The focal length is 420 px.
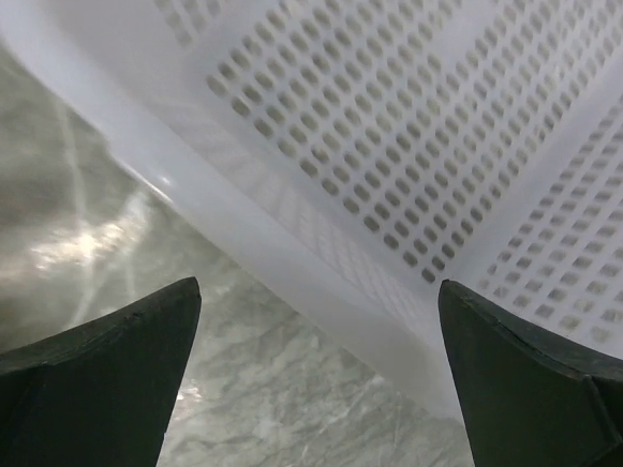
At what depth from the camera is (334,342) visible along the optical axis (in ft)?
0.800

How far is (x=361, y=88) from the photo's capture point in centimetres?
23.4

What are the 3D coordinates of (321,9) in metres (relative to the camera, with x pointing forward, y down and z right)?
(0.230, -0.123, 0.005)

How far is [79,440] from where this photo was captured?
83mm

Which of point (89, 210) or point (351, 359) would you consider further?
point (351, 359)

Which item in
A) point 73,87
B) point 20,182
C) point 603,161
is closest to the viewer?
point 73,87

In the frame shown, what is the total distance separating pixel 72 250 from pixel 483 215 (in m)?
0.228

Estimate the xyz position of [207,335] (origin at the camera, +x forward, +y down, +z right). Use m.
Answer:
(0.232, 0.056, -0.056)

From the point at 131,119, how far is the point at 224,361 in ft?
0.500

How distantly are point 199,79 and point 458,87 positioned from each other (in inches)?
5.78

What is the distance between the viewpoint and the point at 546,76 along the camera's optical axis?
25.4cm

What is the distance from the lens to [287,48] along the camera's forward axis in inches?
8.96

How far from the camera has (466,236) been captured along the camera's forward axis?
25.1 centimetres

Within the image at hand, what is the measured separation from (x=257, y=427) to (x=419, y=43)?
239mm

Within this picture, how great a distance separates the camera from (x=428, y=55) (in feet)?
0.791

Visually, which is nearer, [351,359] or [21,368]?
[21,368]

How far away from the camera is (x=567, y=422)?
0.216 ft

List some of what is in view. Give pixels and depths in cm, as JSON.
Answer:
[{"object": "white perforated plastic basket", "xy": [410, 145], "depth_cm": 24.1}]
